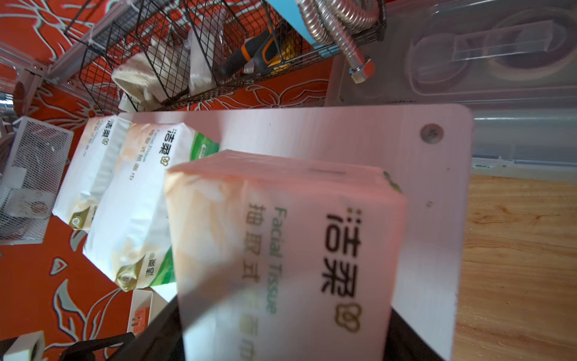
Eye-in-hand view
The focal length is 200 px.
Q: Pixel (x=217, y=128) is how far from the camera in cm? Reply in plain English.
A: The distance from the camera to pixel (x=217, y=128) comes out to 22.5 centimeters.
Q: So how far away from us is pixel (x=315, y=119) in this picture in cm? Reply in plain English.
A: The distance between the lens and pixel (x=315, y=119) is 16.8 centimeters.
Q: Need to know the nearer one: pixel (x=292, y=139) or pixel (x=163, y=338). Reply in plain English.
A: Between pixel (x=292, y=139) and pixel (x=163, y=338), the one more in the foreground is pixel (x=163, y=338).
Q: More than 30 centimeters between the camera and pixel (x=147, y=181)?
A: nope
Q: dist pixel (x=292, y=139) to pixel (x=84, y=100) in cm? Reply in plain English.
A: The vector from pixel (x=292, y=139) to pixel (x=84, y=100) has a length of 80.2 centimeters.
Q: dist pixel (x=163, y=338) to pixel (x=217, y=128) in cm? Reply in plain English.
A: The distance from pixel (x=163, y=338) to pixel (x=217, y=128) is 19.3 centimeters.
